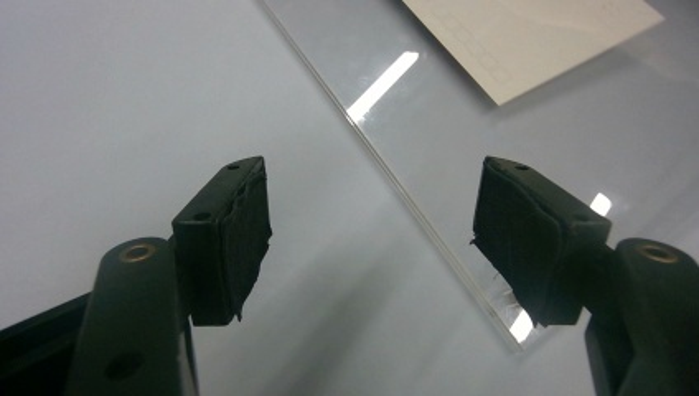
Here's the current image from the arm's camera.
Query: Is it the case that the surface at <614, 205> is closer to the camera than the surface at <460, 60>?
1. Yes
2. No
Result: 1
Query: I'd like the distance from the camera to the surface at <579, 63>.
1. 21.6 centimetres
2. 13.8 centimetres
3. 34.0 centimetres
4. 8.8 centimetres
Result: 1
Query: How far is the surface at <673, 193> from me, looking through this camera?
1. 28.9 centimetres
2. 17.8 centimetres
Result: 2
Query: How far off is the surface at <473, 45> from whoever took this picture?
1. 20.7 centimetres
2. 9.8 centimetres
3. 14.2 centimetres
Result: 1
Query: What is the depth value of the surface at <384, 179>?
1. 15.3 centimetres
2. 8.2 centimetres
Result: 1
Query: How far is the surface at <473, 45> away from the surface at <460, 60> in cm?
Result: 1.8 centimetres
